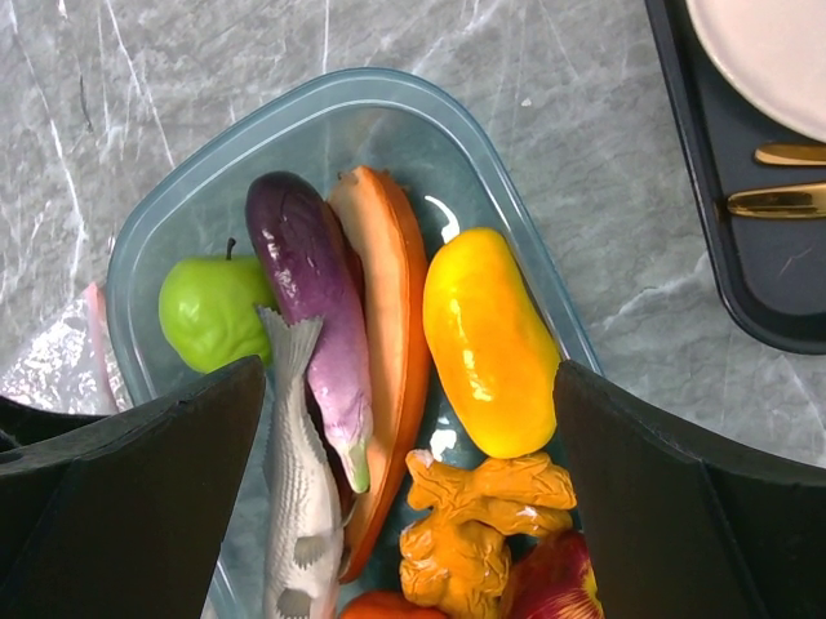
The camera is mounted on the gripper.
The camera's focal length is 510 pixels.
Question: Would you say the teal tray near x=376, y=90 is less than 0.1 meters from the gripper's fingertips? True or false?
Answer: false

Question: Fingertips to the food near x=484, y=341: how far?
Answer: It measures 0.103 meters.

